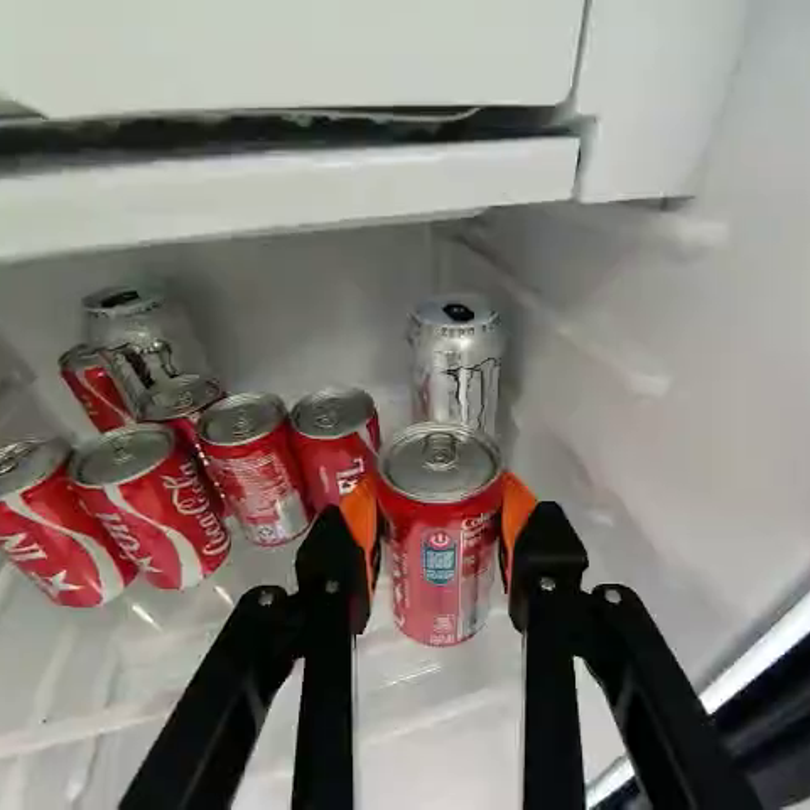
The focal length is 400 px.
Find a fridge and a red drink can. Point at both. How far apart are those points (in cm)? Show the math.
Fridge: at (699, 198), depth ≈ 13.0 cm
Red drink can: at (441, 471), depth ≈ 17.3 cm
Offset across the image ≈ 12.6 cm
Depth offset = 17.3 - 13.0 = 4.3 cm
Straight-line distance = √(offset across the image² + depth offset²) = √(12.6² + 4.3²) = 13.3 cm
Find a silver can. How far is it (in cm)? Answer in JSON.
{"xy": [456, 329], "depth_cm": 24.1}
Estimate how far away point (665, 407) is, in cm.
16.4
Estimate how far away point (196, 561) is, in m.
0.258
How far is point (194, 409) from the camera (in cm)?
25.9
